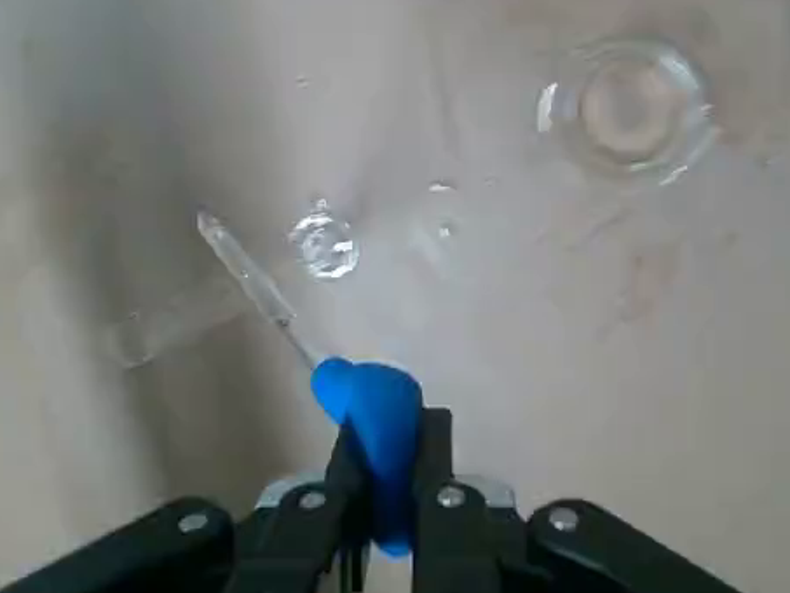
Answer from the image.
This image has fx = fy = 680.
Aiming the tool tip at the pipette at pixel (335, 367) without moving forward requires fourteen millimetres to the left and nineteen millimetres up.
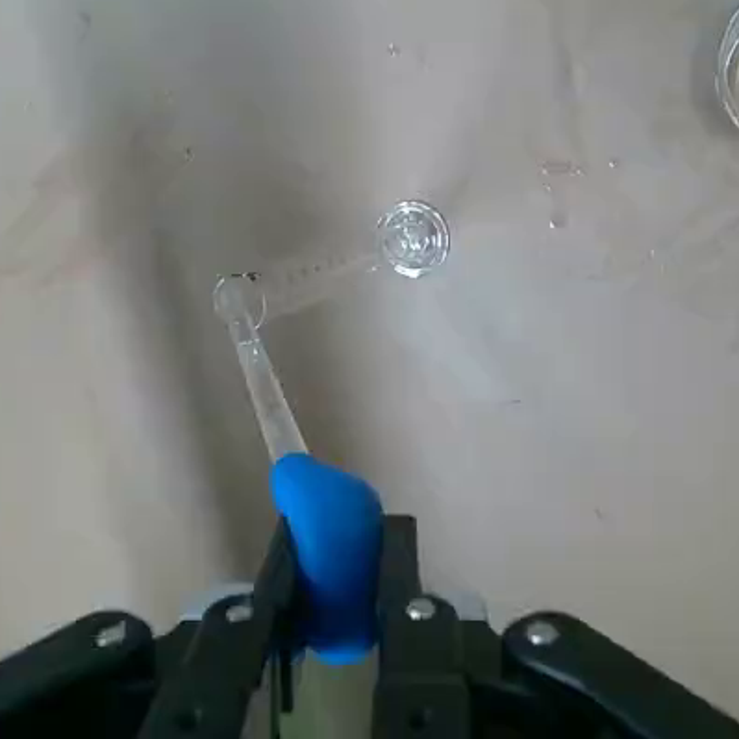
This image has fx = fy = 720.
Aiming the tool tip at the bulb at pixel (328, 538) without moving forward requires three millimetres to the left and thirteen millimetres up.
